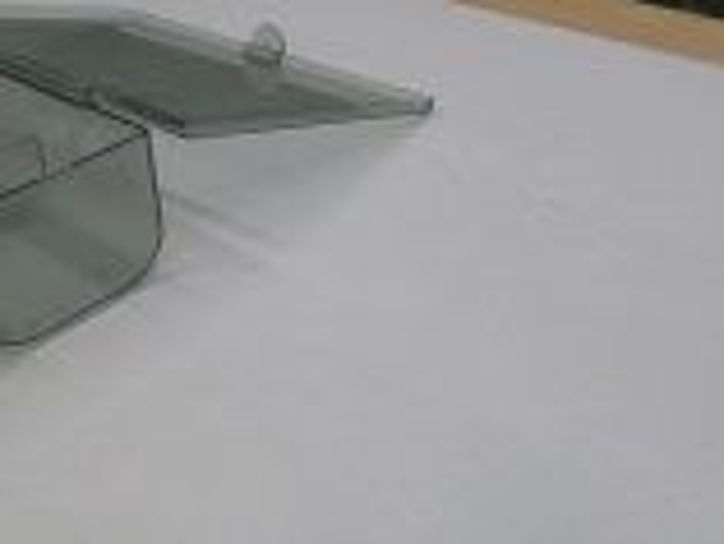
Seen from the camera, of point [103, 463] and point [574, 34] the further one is point [574, 34].
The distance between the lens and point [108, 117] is 285 millimeters.
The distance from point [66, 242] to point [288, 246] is 71 millimeters.
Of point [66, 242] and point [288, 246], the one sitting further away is point [288, 246].
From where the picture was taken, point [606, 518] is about 212 millimeters away.
